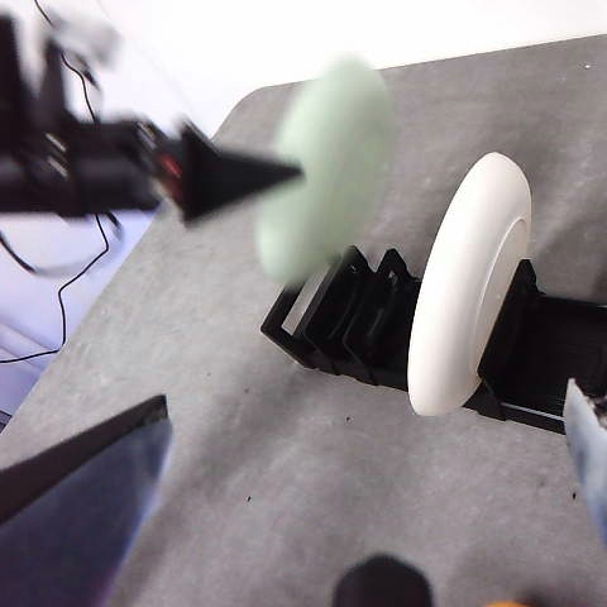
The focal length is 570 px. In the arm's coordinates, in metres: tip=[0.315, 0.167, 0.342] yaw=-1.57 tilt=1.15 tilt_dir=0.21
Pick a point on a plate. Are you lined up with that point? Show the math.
Plate: at (328, 166)
Where the gripper would land if lowered straight down: below the picture
Offset right in the picture ≈ -0.080 m
Offset up in the picture ≈ 0.268 m
Picture right, in the arm's axes = (cos(yaw), sin(yaw)) = (cos(-1.57), sin(-1.57)) = (0.001, -1.000)
Picture up, in the arm's axes = (-sin(yaw), cos(yaw)) = (1.000, 0.001)
Move = offset right × picture right + offset up × picture up = -0.080 × (0.001, -1.000) + 0.268 × (1.000, 0.001) = (0.268, 0.080) m
Goal = tip + move = (0.315, 0.167) + (0.268, 0.080) = (0.583, 0.247) m
Distance to move = √(0.268² + 0.080²) = 0.280 m
Lined up (within 0.02 m)? 0.280 ≥ 0.02, so no
